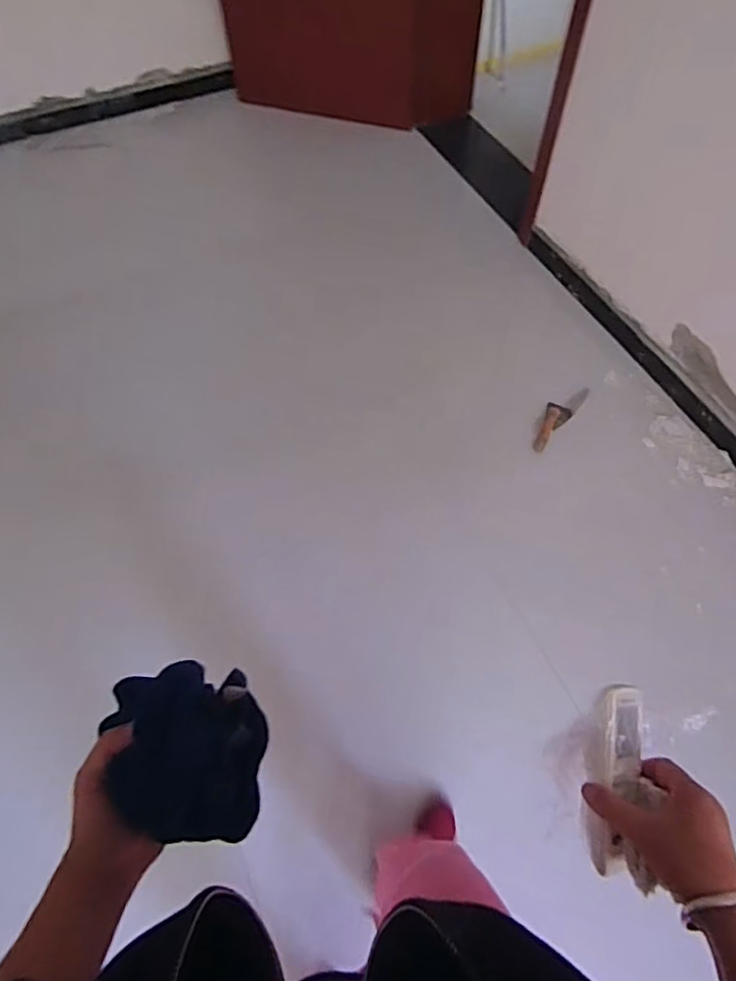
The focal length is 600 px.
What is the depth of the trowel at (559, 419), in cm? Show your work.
Edge pixels: (587, 388), (533, 450)
Physical size ≈ 25.4 cm
Size in the image = sqrt((587 - 533)^2 + (450 - 388)^2) = 82 px
Depth = focal length * physical size / size in the image = 600 * 25.4 / 82 = 185.9 cm
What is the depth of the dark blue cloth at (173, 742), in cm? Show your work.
Edge pixels: (186, 660), (186, 843)
Physical size ≈ 14.3 cm
Size in the image = 843 - 660 = 183 px
Depth = focal length * physical size / size in the image = 600 * 14.3 / 183 = 46.9 cm
